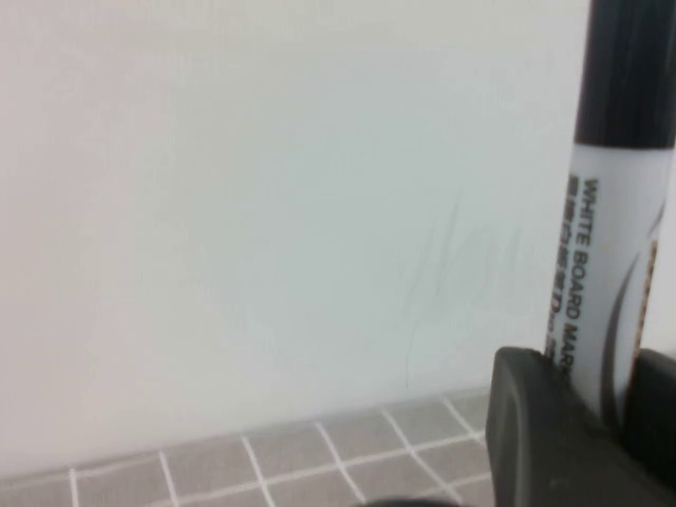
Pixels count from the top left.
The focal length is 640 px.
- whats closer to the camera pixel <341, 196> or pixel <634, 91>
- Pixel <634, 91>
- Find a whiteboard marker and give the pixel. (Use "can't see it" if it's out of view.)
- <618, 201>
